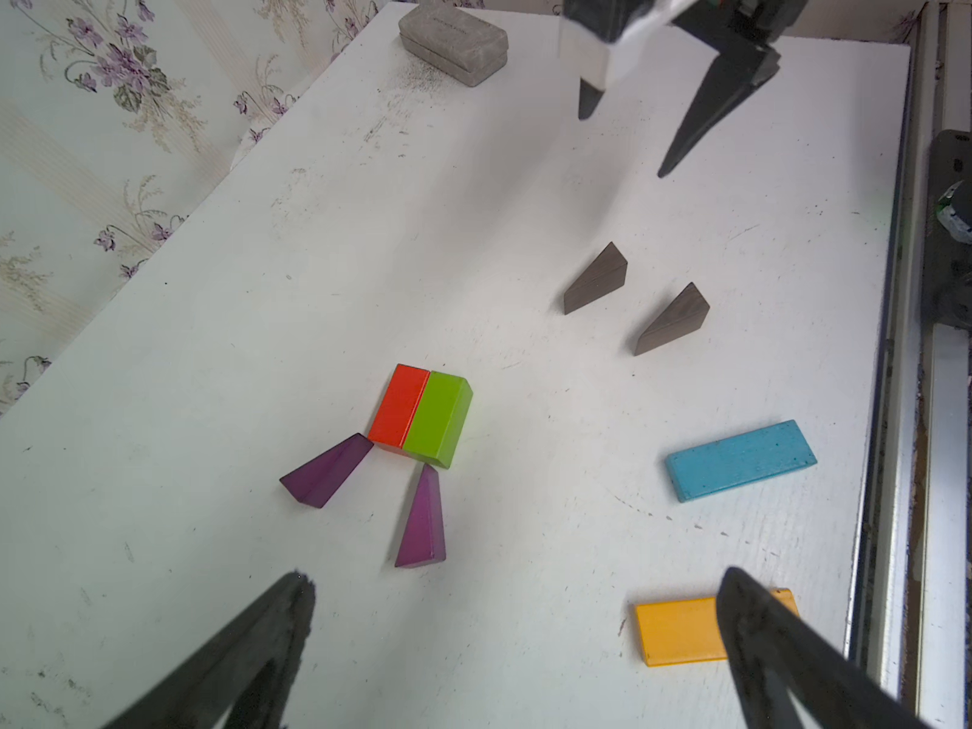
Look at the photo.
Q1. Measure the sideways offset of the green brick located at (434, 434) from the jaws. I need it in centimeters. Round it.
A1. left by 6cm

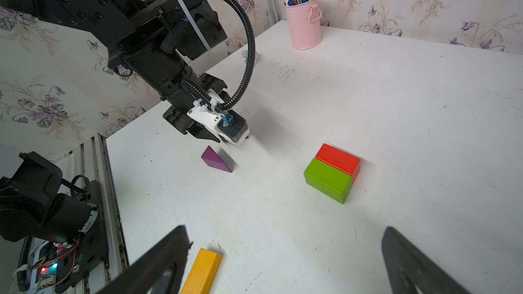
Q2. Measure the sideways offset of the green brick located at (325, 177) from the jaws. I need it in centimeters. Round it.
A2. right by 6cm

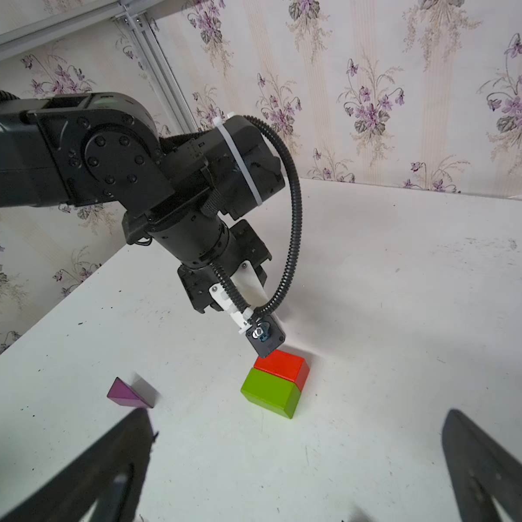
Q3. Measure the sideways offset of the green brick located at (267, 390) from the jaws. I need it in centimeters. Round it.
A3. left by 3cm

